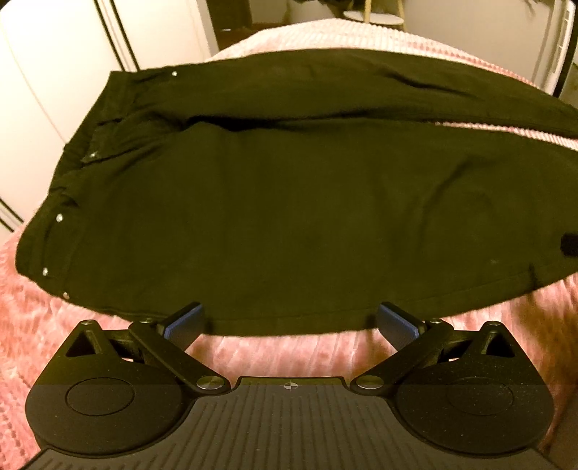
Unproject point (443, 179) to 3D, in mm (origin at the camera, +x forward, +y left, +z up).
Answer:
(225, -146, 60)

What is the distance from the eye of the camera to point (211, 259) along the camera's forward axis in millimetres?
204

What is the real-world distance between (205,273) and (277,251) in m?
0.058

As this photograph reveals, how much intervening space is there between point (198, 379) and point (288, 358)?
4.39 inches

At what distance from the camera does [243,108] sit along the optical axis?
0.945 feet

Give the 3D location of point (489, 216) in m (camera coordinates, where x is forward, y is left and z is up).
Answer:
(0.201, -0.183, 0.024)

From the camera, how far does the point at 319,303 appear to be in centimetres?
18.1

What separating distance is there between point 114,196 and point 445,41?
6.688ft

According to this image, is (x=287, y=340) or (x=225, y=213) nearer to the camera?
(x=287, y=340)

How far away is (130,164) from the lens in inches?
10.79

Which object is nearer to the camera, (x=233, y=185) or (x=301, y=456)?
(x=301, y=456)

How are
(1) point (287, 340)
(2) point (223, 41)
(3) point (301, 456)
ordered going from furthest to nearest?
(2) point (223, 41) > (1) point (287, 340) > (3) point (301, 456)

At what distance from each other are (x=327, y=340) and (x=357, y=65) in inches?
15.32

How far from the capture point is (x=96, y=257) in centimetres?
21.0

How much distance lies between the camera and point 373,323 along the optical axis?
17.1cm

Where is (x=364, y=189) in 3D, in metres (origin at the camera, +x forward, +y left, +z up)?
(0.226, -0.063, 0.046)

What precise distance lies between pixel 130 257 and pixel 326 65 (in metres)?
0.373

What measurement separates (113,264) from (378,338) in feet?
0.740

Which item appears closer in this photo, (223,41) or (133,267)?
(133,267)

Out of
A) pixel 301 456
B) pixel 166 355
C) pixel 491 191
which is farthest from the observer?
pixel 491 191

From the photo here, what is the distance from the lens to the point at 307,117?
281mm

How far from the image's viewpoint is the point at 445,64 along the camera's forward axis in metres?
0.353

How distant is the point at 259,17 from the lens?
1.759 m
